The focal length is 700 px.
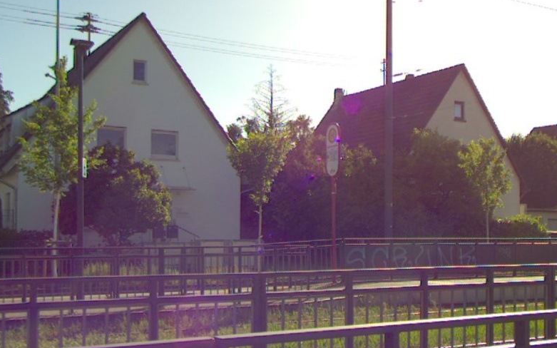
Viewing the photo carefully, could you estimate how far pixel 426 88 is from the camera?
3822 centimetres

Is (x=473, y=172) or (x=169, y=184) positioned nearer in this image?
(x=473, y=172)

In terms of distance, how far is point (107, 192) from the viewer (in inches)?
922

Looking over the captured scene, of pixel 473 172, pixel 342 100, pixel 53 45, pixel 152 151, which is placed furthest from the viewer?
pixel 342 100

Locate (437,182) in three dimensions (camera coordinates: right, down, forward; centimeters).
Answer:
(778, 44, 3432)

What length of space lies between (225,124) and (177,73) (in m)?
6.22

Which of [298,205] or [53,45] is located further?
[298,205]

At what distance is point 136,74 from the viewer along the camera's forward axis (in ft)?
95.3

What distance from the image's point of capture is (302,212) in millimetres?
32564

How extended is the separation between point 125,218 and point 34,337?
1498 cm

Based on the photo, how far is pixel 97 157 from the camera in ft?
64.7

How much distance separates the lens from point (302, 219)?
106ft

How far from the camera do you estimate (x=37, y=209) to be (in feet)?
87.6

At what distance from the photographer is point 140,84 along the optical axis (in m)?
29.1

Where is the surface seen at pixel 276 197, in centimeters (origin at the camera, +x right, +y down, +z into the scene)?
(-12, 114, 3392)

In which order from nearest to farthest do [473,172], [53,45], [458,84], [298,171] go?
[53,45] → [473,172] → [298,171] → [458,84]

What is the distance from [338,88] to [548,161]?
24.8 m

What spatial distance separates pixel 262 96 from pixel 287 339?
2849 cm

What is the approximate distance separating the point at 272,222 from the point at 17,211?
507 inches

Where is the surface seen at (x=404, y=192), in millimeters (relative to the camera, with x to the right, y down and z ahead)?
(5399, 791, 30153)

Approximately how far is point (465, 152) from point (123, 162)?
13317 mm

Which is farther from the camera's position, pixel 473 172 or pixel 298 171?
pixel 298 171

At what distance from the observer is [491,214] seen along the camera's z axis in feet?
103
